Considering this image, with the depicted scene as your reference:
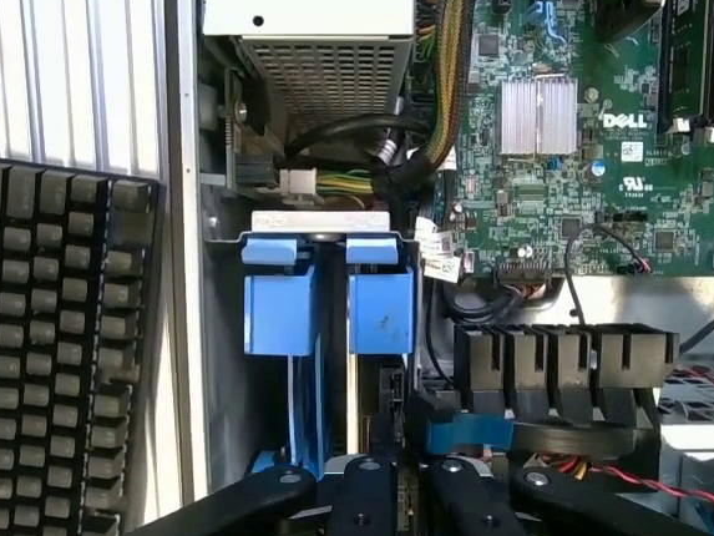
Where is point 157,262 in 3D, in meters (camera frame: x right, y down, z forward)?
(-0.126, -0.003, 0.311)

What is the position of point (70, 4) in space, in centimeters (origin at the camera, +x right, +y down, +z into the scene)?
(-18.1, -16.6, 31.2)

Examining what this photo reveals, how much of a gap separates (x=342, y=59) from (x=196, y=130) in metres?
0.055

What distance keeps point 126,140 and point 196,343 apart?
0.733 ft

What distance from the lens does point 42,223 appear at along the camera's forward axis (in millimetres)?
287

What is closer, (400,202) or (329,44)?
(329,44)

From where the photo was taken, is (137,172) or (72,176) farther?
(137,172)

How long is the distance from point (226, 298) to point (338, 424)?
8.2cm

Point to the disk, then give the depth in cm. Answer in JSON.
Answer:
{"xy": [381, 347], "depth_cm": 16.1}

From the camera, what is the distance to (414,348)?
0.540ft

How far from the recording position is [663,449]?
0.222 metres

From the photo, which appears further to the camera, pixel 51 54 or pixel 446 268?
pixel 51 54

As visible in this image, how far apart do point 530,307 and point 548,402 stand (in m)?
0.096

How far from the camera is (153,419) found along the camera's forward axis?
1.070 ft

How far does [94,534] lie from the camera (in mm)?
297

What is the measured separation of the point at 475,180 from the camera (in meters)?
0.294

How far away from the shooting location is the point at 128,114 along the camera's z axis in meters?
0.316

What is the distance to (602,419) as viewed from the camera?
0.221 meters
